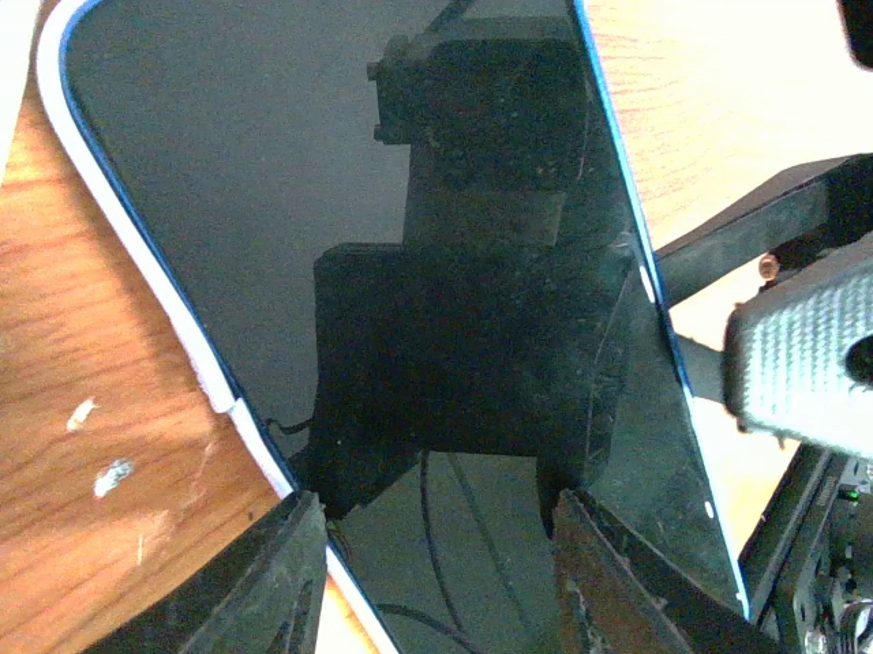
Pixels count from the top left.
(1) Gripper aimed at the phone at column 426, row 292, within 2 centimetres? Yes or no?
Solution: no
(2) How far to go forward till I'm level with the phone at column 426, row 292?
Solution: 0.01 metres or so.
